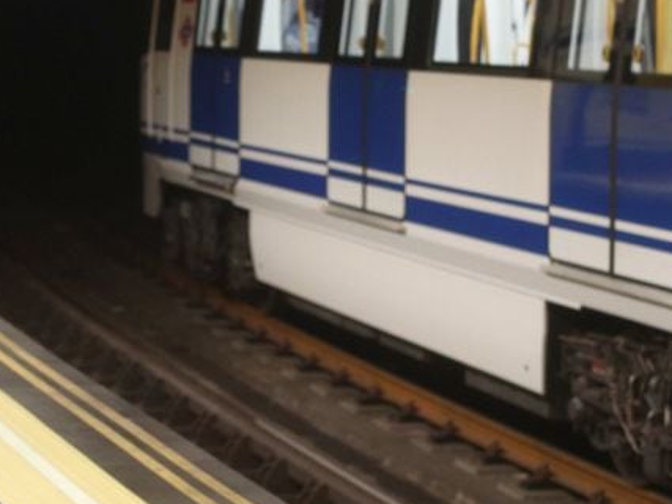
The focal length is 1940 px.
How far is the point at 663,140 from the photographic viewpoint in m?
8.76

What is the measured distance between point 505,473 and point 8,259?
9955mm

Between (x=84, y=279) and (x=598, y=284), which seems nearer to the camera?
(x=598, y=284)

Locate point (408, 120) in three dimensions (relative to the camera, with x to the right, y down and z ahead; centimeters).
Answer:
(42, -77, 1133)

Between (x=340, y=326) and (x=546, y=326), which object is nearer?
(x=546, y=326)

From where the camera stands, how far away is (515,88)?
10.1 metres

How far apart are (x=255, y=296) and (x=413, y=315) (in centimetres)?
422

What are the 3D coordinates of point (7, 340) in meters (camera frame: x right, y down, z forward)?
(-1.78, 0.48, 10.48)

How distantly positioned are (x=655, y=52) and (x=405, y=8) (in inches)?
111

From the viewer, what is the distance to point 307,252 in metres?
13.4

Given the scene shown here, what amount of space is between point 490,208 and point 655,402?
5.26ft

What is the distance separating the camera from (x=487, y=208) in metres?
10.4

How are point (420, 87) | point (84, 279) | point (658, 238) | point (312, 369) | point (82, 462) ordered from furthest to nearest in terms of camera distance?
point (84, 279) > point (312, 369) > point (420, 87) > point (658, 238) > point (82, 462)

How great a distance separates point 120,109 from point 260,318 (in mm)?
17874

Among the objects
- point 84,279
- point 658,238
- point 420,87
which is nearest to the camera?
point 658,238

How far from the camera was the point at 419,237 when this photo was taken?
37.0 feet

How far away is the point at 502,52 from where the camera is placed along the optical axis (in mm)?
10286

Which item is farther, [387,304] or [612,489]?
[387,304]

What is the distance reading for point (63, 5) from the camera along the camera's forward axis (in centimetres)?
3413

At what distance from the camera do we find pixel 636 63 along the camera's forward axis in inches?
356

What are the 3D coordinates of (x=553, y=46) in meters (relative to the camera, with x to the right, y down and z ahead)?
(1.08, -1.03, 9.74)

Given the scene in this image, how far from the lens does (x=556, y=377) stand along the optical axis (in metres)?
10.2

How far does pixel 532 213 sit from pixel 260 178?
437 cm
